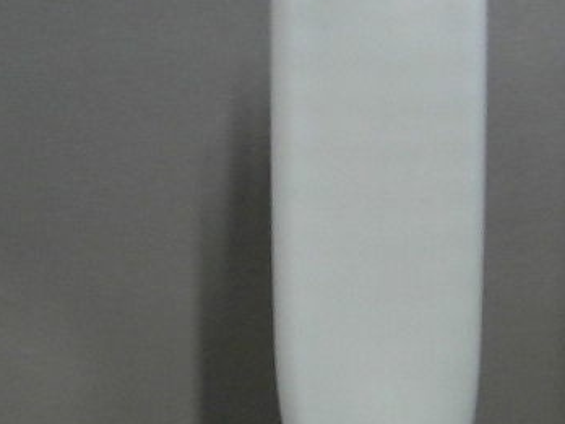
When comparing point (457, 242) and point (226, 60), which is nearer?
point (457, 242)

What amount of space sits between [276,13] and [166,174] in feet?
0.460

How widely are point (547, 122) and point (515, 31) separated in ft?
0.109

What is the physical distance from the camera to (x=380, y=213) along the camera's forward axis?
13.0 centimetres

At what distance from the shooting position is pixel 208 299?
26.6 centimetres

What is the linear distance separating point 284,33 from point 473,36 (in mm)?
33

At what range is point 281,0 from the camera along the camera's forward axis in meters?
0.134

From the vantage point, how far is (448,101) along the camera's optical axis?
0.131m

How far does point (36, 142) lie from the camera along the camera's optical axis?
0.271 m

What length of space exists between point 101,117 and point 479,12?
0.168 metres

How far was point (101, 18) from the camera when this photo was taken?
271 millimetres

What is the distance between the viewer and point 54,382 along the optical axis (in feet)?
0.878

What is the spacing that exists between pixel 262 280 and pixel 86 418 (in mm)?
80

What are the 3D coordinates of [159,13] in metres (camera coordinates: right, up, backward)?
(-0.043, 0.069, -0.269)

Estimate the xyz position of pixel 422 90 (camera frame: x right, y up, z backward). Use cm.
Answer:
(2.4, 2.1, -13.0)

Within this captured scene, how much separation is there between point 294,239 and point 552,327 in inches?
6.29

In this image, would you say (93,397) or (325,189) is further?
(93,397)

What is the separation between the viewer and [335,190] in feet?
0.426

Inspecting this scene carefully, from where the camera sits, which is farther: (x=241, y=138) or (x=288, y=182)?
(x=241, y=138)

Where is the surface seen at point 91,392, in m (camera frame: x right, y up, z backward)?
(-0.068, -0.064, -0.267)

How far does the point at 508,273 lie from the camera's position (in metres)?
0.258
